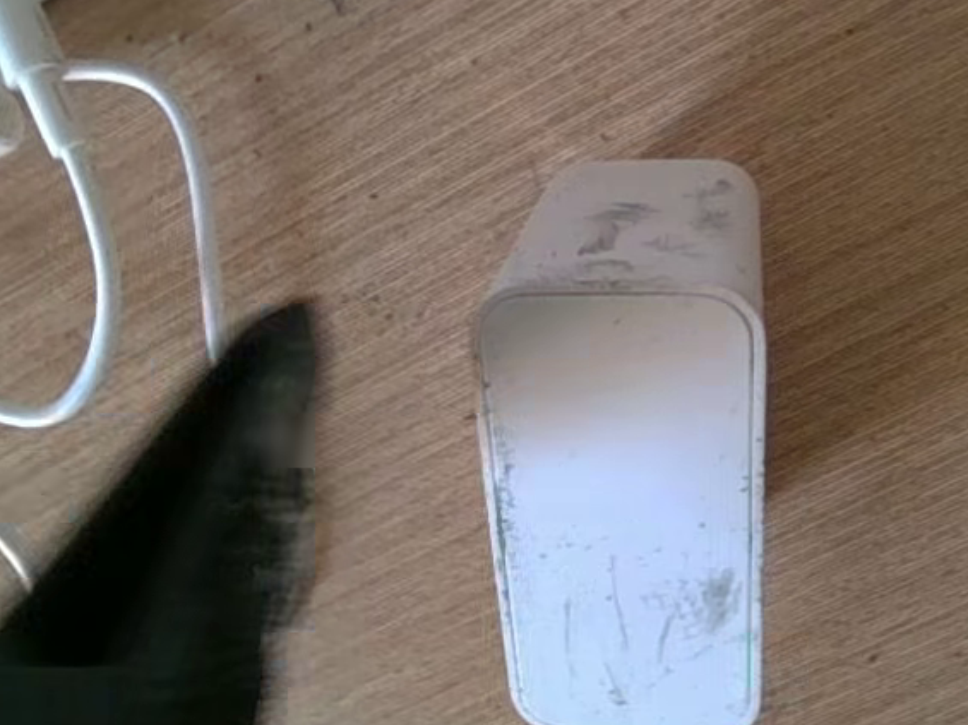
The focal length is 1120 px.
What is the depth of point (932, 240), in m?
0.166
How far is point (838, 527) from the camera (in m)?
0.172
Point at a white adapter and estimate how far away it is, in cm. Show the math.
Pixel: (624, 326)
Edges: (484, 451), (763, 451)
Size in the image = 763 - 484 = 279 px
Actual size ≈ 2.9 cm
Distance = focal length × actual size / size in the image = 1120 × 2.9 / 279 = 11.6 cm
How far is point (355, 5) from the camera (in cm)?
16.7
